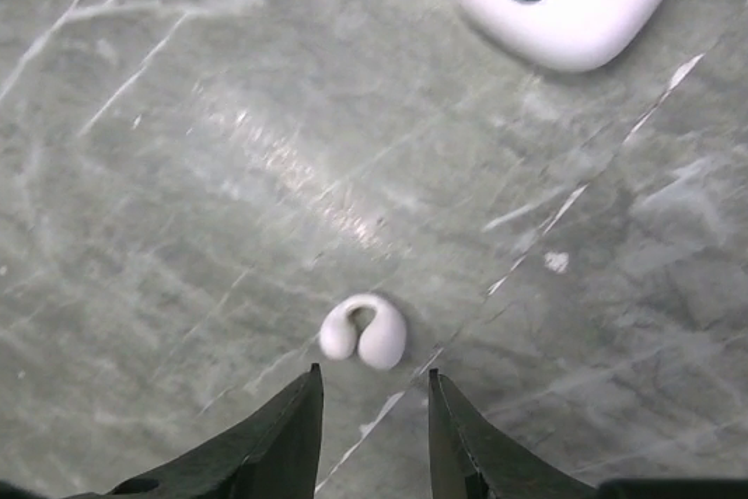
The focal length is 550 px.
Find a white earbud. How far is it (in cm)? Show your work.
Position in the image: (384, 338)
Endpoints: (323, 320), (406, 338)
Size in pixels = √((406 - 323)² + (338 - 320)²) = 85 px
Real size ≈ 2.7 cm
Depth = focal length × real size / size in pixels = 550 × 2.7 / 85 = 17.5 cm
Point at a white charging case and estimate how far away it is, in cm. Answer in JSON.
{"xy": [573, 27], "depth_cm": 12.4}
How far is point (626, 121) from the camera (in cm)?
14.3
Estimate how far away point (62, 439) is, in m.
0.23
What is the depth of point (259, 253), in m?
0.18
